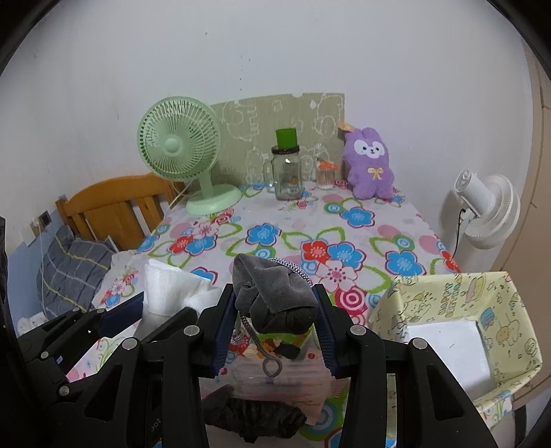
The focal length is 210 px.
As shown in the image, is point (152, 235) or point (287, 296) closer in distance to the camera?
point (287, 296)

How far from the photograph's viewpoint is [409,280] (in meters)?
0.177

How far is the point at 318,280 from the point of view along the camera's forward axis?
1.063 feet

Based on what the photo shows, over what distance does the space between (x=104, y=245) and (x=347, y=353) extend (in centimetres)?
109.6

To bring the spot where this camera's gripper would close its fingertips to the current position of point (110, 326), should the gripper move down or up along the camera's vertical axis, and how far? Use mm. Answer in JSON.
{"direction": "down", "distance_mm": 26}

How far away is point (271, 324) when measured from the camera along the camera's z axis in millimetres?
94

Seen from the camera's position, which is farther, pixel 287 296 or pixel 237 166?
pixel 237 166

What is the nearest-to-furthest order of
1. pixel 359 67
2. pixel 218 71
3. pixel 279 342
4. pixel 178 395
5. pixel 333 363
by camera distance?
pixel 178 395 → pixel 333 363 → pixel 279 342 → pixel 359 67 → pixel 218 71

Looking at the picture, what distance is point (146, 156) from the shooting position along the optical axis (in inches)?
16.93

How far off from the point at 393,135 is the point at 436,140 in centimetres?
18.5

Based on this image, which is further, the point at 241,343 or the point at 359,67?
the point at 359,67

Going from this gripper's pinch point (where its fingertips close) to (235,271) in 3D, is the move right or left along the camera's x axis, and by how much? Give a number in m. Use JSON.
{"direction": "left", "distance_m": 0.021}

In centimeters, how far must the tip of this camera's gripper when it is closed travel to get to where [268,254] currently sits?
26.0

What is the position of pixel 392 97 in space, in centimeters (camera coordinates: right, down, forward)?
(36.0, -42.2, 46.8)

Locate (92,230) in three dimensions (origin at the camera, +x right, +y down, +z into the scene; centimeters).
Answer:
(-98.2, -3.3, 83.4)

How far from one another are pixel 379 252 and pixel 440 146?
0.547 m

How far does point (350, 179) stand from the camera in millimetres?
535

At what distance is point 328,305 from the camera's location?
9.5cm

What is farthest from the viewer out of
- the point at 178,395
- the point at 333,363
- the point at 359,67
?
the point at 359,67

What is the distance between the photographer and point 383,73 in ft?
1.398

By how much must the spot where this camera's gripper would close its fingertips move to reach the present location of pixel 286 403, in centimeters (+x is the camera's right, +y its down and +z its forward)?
(1.2, 14.0, 4.4)

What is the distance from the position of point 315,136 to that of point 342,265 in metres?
0.423

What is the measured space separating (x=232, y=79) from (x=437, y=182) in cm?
78.4

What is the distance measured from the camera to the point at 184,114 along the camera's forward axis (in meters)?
0.367

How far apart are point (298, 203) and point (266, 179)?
19.1 cm

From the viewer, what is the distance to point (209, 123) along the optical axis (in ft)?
1.302

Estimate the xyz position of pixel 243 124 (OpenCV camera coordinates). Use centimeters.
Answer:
(-9.2, -33.9, 57.5)
